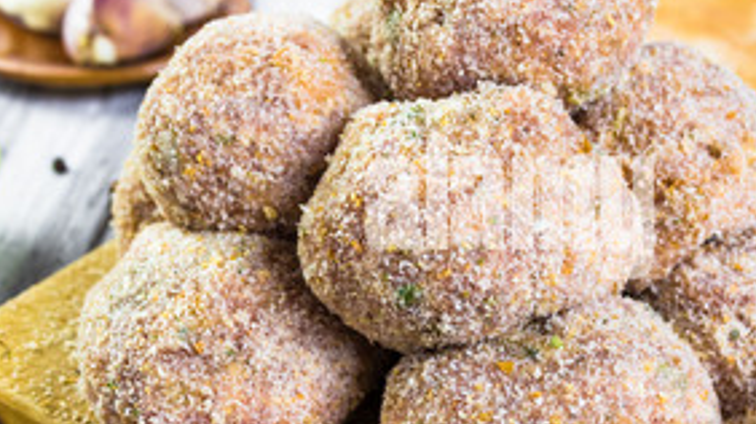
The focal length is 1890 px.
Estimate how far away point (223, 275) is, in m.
0.393
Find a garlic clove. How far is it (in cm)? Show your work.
Position in the image: (116, 25)
Endpoints: (63, 28), (180, 22)
Size in pixels = √((180 - 63)² + (28 - 22)²) = 117 px
Real size ≈ 3.5 cm
Depth = focal length · real size / size in pixels = 1890 · 3.5 / 117 = 56.5 cm
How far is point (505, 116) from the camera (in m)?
0.381
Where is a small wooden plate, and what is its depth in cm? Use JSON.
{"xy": [49, 52], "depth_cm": 57.0}
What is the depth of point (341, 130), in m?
0.397
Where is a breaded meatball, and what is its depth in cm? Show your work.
Position in the image: (465, 218)
Endpoints: (301, 242), (634, 197)
Size in pixels = √((634 - 301)² + (242 - 197)²) = 336 px
Real size ≈ 6.7 cm
Depth = focal length · real size / size in pixels = 1890 · 6.7 / 336 = 37.7 cm
